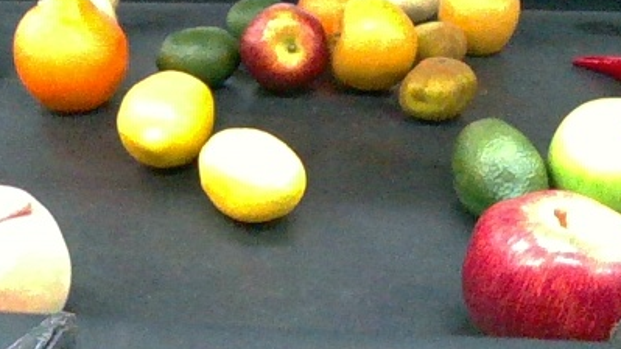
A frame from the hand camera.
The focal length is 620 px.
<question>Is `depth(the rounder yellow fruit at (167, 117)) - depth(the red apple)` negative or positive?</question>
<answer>positive</answer>
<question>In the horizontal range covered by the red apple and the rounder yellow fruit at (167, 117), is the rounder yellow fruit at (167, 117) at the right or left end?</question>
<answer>left</answer>
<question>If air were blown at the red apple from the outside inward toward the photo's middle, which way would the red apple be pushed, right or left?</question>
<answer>left</answer>
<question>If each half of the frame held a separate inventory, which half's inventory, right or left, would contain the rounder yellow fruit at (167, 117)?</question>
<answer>left</answer>
